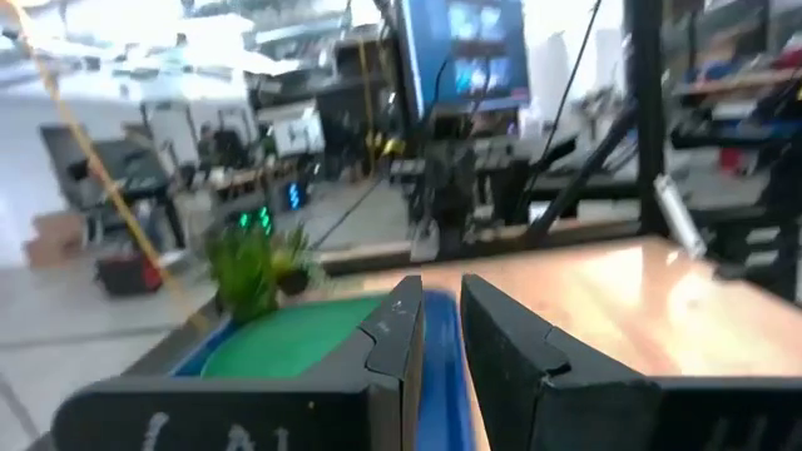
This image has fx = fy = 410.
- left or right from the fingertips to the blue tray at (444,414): Right.
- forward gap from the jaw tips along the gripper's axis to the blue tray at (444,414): 0.19 meters.
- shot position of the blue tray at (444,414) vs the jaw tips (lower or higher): Lower.
